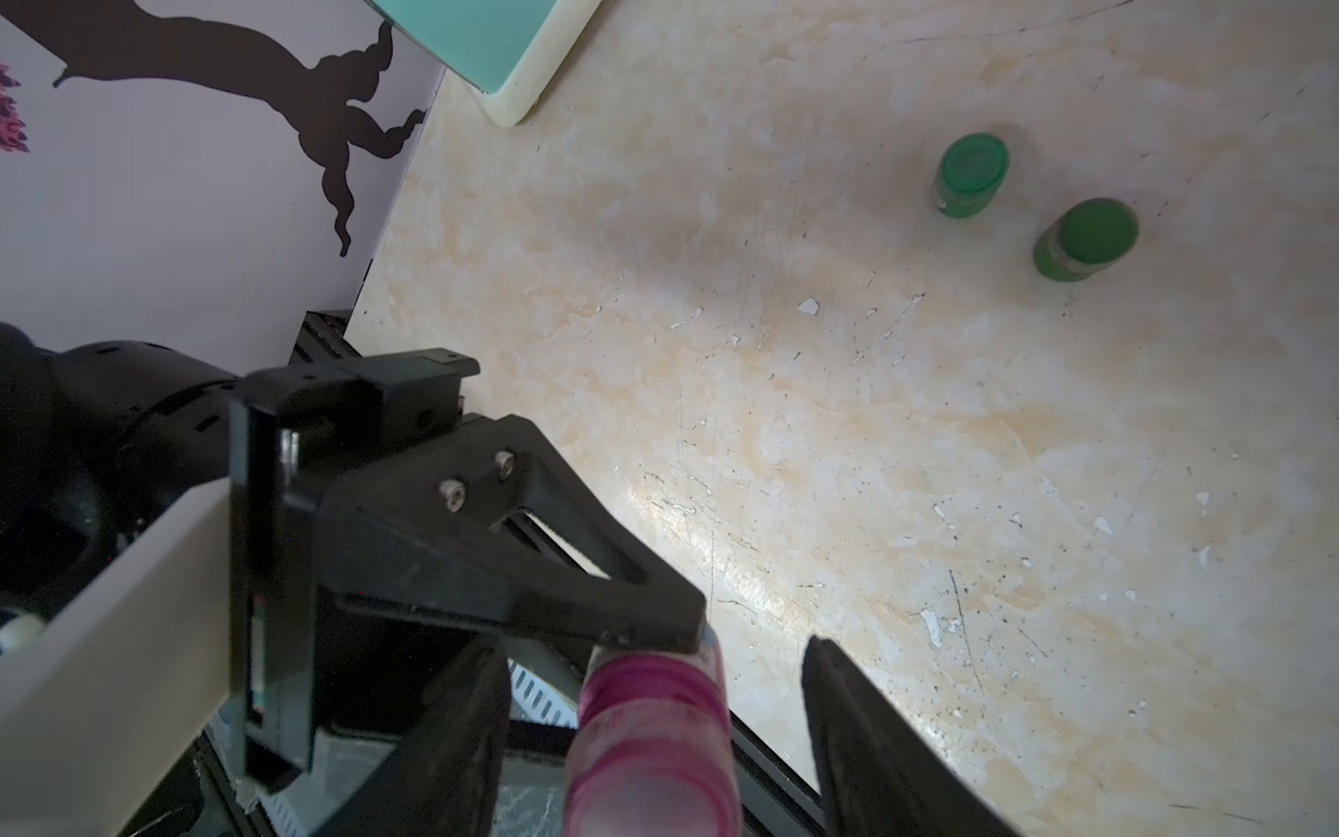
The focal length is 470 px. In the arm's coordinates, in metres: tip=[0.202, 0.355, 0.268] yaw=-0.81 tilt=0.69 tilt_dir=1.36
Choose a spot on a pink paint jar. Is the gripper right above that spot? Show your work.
Pink paint jar: pixel (653, 730)
Where the gripper would land: (655, 671)
Offset right in the picture ≈ 0.004 m
Offset up in the picture ≈ -0.006 m
Picture right, in the arm's axes = (cos(yaw), sin(yaw)) = (cos(-0.81), sin(-0.81)) = (0.689, -0.724)
Picture up, in the arm's axes = (-sin(yaw), cos(yaw)) = (0.724, 0.689)
Move = offset right * picture right + offset up * picture up = 0.004 * (0.689, -0.724) + (-0.006) * (0.724, 0.689) = (-0.002, -0.007) m
Target = tip + move = (0.202, 0.355) + (-0.002, -0.007) = (0.200, 0.348) m
Length of the move = sqrt((-0.002)^2 + (-0.007)^2) = 0.007 m
Lined up (within 0.02 m)? 0.007 < 0.02, so yes
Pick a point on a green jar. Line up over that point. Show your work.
Green jar: pixel (971, 172)
Where the gripper would land: (655, 671)
Offset right in the picture ≈ 0.095 m
Offset up in the picture ≈ 0.186 m
Picture right, in the arm's axes = (cos(yaw), sin(yaw)) = (cos(-0.81), sin(-0.81)) = (0.689, -0.724)
Picture up, in the arm's axes = (-sin(yaw), cos(yaw)) = (0.724, 0.689)
Move = offset right * picture right + offset up * picture up = 0.095 * (0.689, -0.724) + 0.186 * (0.724, 0.689) = (0.200, 0.059) m
Target = tip + move = (0.202, 0.355) + (0.200, 0.059) = (0.402, 0.414) m
Length of the move = sqrt(0.200^2 + 0.059^2) = 0.209 m
Lined up already (within 0.02 m)? 0.209 >= 0.02, so no
